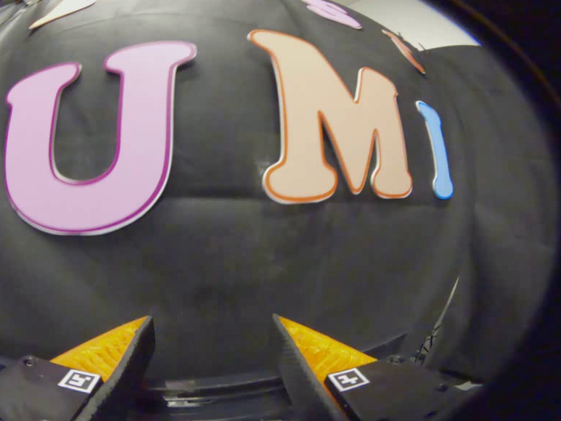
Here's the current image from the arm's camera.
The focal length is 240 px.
> Please tell me the depth of the point at (255, 263) as seen from the camera. Roughly is fine.
11 in
> Estimate the camera's range to the point at (172, 89). Roughly is fine.
9 in
> Tell me how far it is between the point at (172, 89) and the point at (255, 263). Roughly is fine.
10 in
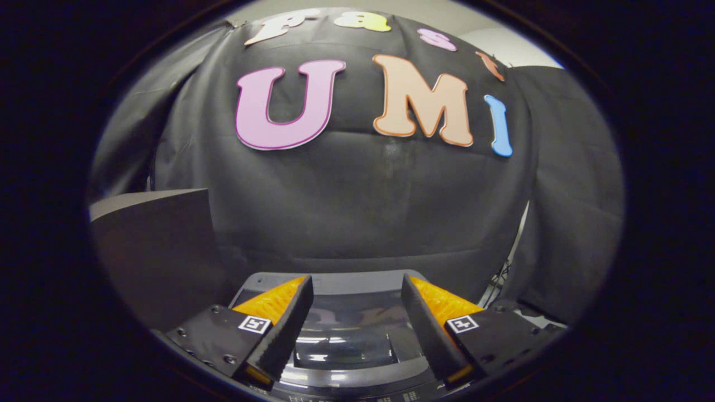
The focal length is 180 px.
> Please tell me the depth of the black cloth wall near (357, 212) as seen from the camera. Roughly is fine.
18 in
> Estimate the camera's range to the point at (327, 262). Roughly is fine.
19 in
> Tell me how far it is between the point at (446, 245) and the black cloth wall near (357, 212). Roughly is fine.
12 in
